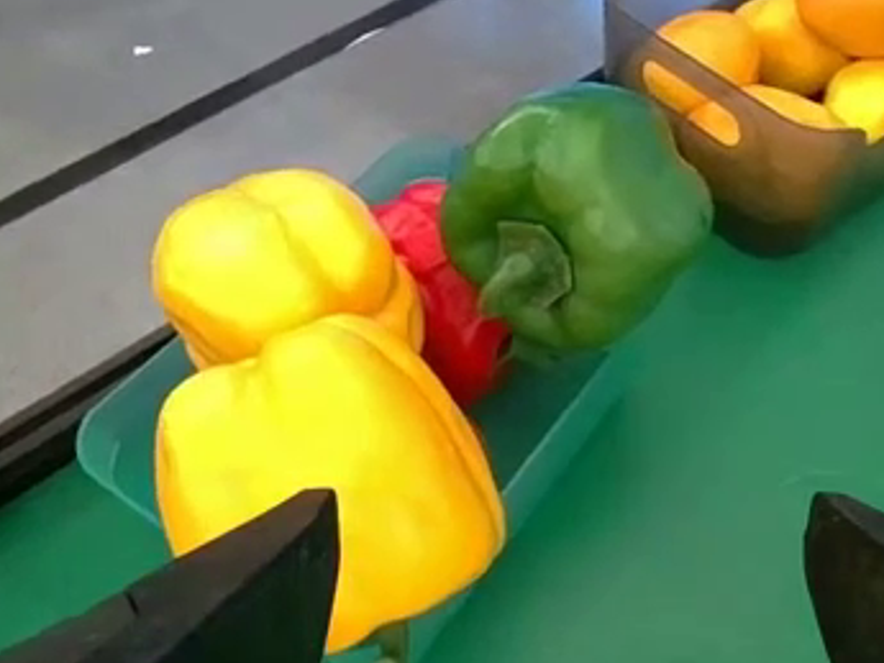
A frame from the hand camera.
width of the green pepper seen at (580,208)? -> 7.3 cm or so.
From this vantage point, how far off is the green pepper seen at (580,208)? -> Somewhere near 23.2 cm.
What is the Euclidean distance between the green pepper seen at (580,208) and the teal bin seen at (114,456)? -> 16.4 cm
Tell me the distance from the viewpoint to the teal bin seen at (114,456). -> Maybe 26.2 cm.
